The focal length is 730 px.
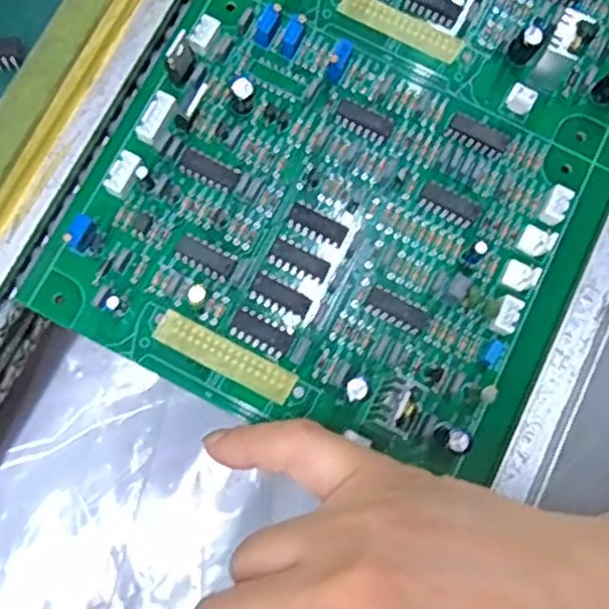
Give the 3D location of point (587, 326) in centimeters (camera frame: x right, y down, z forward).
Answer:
(8.3, 0.6, 22.0)

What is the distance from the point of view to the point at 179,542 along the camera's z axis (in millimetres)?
295

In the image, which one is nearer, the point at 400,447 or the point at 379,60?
the point at 400,447

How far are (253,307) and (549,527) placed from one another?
99 millimetres

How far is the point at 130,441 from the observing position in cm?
30.0

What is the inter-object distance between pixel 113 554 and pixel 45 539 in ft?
0.091

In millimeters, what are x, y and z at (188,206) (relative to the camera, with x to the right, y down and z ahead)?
(-36, -30, 222)

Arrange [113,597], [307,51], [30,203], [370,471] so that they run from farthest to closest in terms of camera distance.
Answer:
[113,597] > [307,51] > [30,203] > [370,471]

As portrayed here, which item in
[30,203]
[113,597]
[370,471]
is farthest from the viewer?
[113,597]

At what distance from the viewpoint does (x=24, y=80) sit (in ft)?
0.690

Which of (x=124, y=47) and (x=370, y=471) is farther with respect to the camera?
(x=124, y=47)

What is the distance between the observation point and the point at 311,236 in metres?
0.225

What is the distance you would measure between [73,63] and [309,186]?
8.0 centimetres

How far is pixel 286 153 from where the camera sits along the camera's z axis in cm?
22.9

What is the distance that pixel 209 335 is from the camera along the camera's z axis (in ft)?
0.711

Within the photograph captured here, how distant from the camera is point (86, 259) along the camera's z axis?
218mm

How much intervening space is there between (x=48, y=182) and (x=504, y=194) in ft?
0.464

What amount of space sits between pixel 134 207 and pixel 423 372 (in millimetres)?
101

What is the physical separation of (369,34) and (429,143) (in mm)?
42

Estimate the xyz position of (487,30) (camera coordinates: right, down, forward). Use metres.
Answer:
(0.060, -0.090, 0.241)

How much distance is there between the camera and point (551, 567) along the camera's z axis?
158mm

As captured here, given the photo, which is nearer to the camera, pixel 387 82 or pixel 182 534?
pixel 387 82

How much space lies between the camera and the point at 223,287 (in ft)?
0.718
